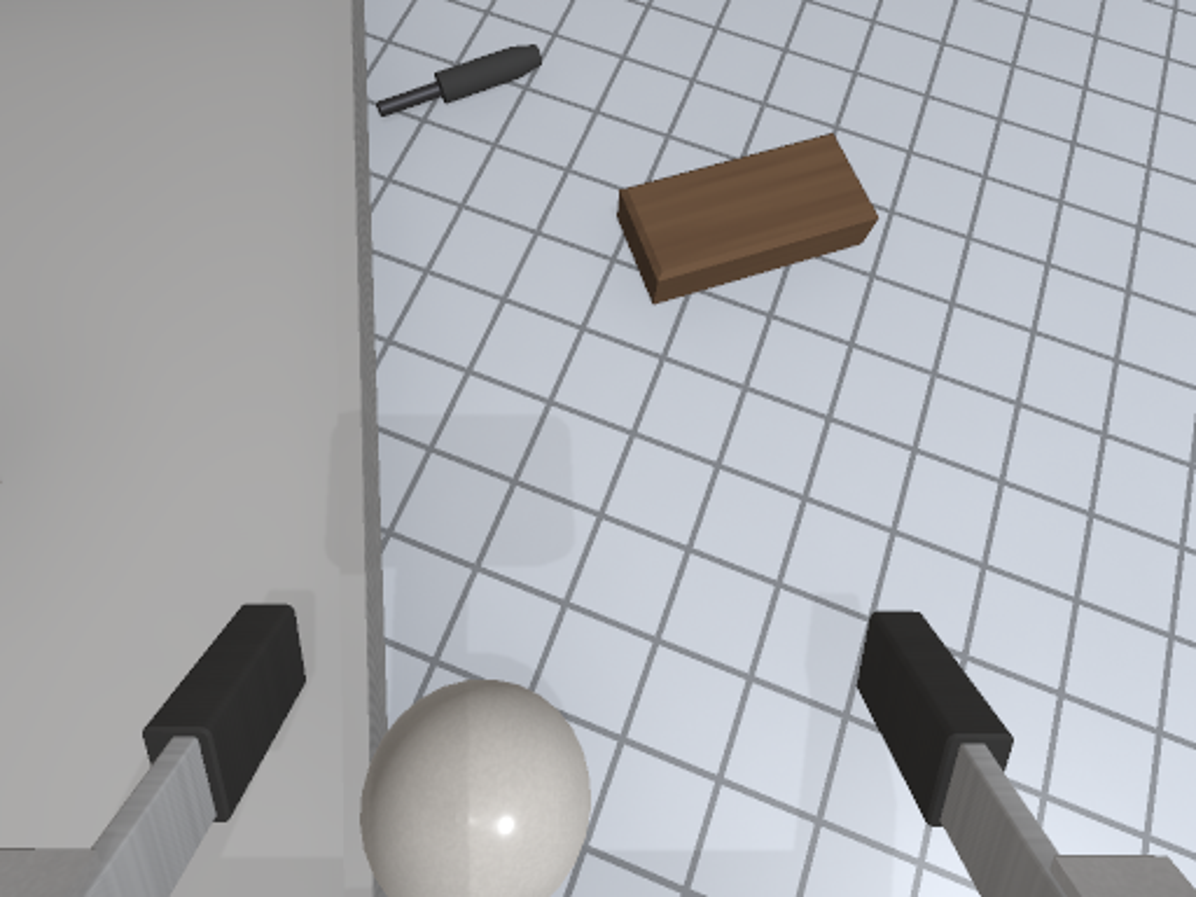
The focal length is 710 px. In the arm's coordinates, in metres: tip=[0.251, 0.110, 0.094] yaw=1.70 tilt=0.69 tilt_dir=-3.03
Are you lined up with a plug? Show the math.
Plug: pixel (468, 78)
Where the gripper would land if lowered straight down: (582, 651)
Gap right in the picture: about -0.033 m
Gap up in the picture: about 0.149 m
Picture right, in the arm's axes = (cos(yaw), sin(yaw)) = (cos(1.70), sin(1.70)) = (-0.129, 0.992)
Picture up, in the arm's axes = (-sin(yaw), cos(yaw)) = (-0.992, -0.129)
Move = gap right * picture right + gap up * picture up = -0.033 * (-0.129, 0.992) + 0.149 * (-0.992, -0.129) = (-0.144, -0.052) m
New position = tip + move = (0.251, 0.110) + (-0.144, -0.052) = (0.107, 0.058) m
Distance to move = sqrt((-0.144)^2 + (-0.052)^2) = 0.153 m
Lined up (within 0.02 m)? 0.153 >= 0.02, so no
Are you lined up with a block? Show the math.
Block: pixel (743, 218)
Where the gripper would land if lowered straight down: (582, 651)
Gap right in the picture: about 0.037 m
Gap up in the picture: about 0.101 m
Picture right, in the arm's axes = (cos(yaw), sin(yaw)) = (cos(1.70), sin(1.70)) = (-0.129, 0.992)
Picture up, in the arm's axes = (-sin(yaw), cos(yaw)) = (-0.992, -0.129)
Move = gap right * picture right + gap up * picture up = 0.037 * (-0.129, 0.992) + 0.101 * (-0.992, -0.129) = (-0.105, 0.024) m
New position = tip + move = (0.251, 0.110) + (-0.105, 0.024) = (0.146, 0.134) m
Distance to move = sqrt((-0.105)^2 + 0.024^2) = 0.108 m
Lined up (within 0.02 m)? 0.108 >= 0.02, so no
